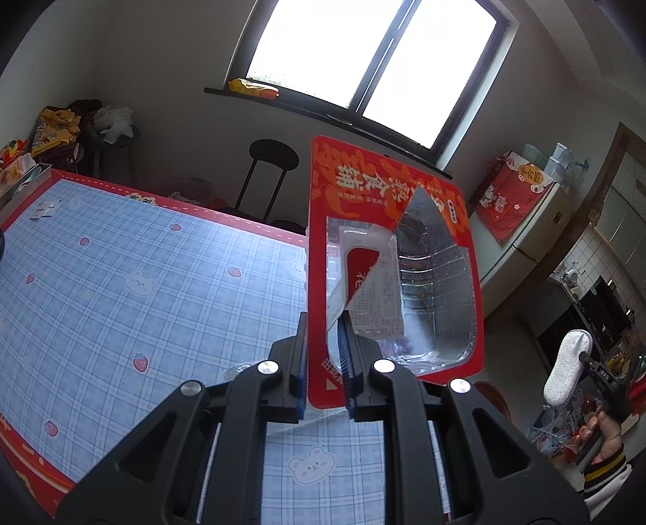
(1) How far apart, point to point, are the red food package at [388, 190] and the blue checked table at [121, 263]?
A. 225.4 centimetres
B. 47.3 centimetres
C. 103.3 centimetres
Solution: B. 47.3 centimetres
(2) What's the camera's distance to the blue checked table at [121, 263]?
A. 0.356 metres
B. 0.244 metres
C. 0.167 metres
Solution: A. 0.356 metres
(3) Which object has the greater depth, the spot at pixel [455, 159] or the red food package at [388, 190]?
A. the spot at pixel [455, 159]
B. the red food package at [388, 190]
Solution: A. the spot at pixel [455, 159]
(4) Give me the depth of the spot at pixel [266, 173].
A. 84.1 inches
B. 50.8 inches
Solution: B. 50.8 inches
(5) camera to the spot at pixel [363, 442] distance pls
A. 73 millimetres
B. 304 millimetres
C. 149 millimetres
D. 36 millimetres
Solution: B. 304 millimetres
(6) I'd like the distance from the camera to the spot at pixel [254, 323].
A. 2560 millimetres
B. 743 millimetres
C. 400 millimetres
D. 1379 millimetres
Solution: C. 400 millimetres
